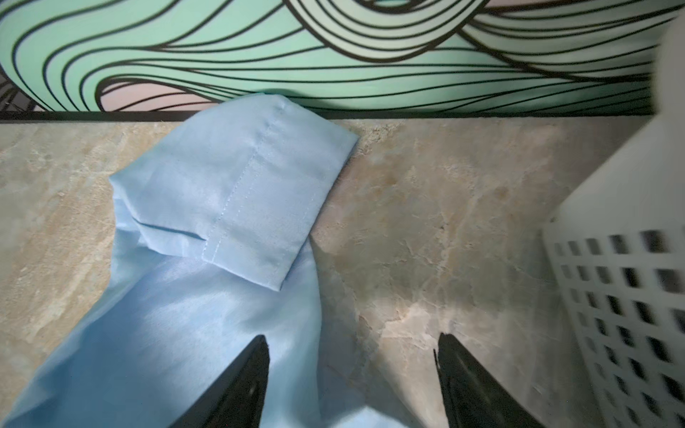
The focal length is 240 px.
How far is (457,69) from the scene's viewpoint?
15.6 cm

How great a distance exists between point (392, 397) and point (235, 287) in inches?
4.21

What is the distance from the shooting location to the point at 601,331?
10.7 centimetres

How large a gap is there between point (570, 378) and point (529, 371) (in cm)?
2.1

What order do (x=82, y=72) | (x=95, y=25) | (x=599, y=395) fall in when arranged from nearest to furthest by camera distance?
(x=599, y=395)
(x=95, y=25)
(x=82, y=72)

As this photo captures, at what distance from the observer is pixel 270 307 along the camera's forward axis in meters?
0.14

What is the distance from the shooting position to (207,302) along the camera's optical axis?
0.474 feet

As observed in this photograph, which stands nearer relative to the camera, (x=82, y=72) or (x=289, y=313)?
(x=289, y=313)

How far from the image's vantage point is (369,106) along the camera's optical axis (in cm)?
18.4

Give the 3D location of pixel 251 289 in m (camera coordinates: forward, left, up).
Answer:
(0.145, 0.060, -0.045)

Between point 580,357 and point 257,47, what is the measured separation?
0.820ft

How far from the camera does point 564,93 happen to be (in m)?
0.17

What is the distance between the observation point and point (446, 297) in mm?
141

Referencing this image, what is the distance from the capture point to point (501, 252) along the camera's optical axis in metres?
0.14

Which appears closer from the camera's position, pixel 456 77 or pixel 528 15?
pixel 528 15

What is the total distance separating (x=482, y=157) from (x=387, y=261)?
0.09 m

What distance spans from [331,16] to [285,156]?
0.265 ft

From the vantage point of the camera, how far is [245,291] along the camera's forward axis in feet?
0.48

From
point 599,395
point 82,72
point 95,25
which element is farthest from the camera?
point 82,72

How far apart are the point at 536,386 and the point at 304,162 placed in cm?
18.0

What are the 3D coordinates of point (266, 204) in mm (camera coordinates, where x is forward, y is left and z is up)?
(157, 55, 4)

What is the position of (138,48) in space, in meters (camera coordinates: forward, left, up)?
(0.151, 0.134, 0.096)

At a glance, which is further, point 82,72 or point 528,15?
point 82,72
